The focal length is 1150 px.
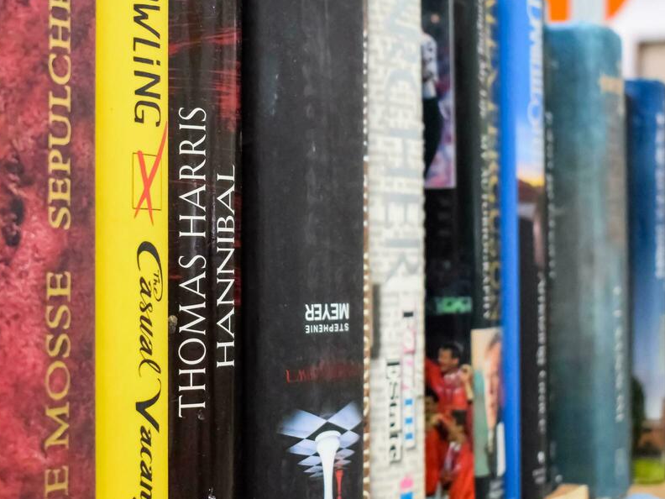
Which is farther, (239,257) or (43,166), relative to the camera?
(239,257)

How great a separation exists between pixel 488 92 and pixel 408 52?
0.09 meters

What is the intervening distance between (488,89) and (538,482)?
239 mm

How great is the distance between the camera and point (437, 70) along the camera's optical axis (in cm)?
65

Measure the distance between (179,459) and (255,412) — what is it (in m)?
0.05

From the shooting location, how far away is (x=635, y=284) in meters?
0.88

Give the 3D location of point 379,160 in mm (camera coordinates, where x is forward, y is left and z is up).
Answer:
(564, -23, 44)

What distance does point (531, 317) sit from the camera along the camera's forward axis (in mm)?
704

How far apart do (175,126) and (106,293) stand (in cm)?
7

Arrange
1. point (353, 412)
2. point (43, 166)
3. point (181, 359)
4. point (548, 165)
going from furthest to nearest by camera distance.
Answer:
point (548, 165)
point (353, 412)
point (181, 359)
point (43, 166)

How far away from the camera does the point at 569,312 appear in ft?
2.52

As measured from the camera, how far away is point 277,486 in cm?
47

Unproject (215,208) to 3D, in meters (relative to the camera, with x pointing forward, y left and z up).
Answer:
(0.44, 0.05, 0.02)

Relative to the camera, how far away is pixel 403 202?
0.58 m

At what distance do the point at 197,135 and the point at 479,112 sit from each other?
10.1 inches

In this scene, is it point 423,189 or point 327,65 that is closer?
point 327,65

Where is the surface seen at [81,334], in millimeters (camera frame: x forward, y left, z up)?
(380, 84, -29)

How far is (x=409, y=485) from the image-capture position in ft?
1.92

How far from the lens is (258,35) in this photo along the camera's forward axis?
18.4 inches

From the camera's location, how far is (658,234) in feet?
2.89

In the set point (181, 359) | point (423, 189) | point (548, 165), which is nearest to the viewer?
point (181, 359)

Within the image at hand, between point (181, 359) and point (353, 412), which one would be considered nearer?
point (181, 359)

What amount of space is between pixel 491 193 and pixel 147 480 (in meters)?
0.32
